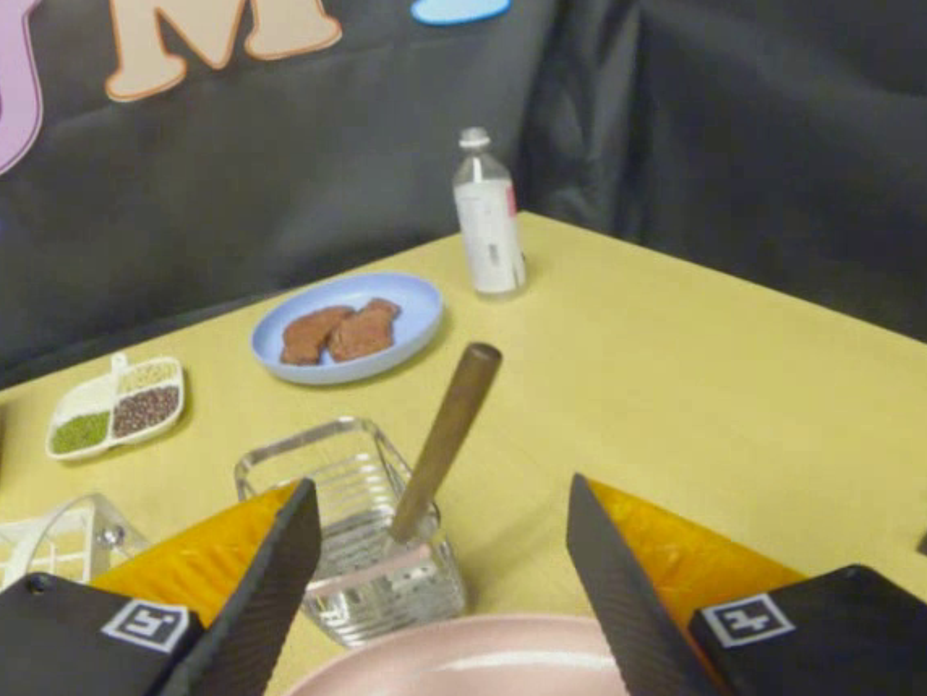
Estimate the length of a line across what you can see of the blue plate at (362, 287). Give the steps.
Real size ~ 20.8 cm
Edges: (254, 352), (443, 305)
Size in pixels = sqrt((443 - 254)**2 + (352 - 305)**2) = 195 px
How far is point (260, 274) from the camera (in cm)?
81.5
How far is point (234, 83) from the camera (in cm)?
69.8
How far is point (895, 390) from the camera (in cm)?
30.3
